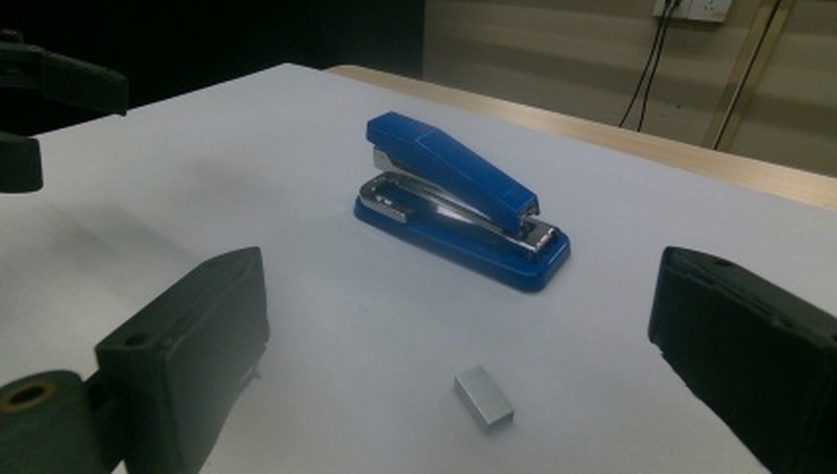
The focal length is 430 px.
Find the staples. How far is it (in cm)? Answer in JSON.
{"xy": [484, 395], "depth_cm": 16.9}
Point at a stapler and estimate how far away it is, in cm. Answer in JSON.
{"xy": [458, 198], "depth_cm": 23.8}
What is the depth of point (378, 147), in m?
0.260
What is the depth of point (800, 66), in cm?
105.8
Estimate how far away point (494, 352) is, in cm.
19.3
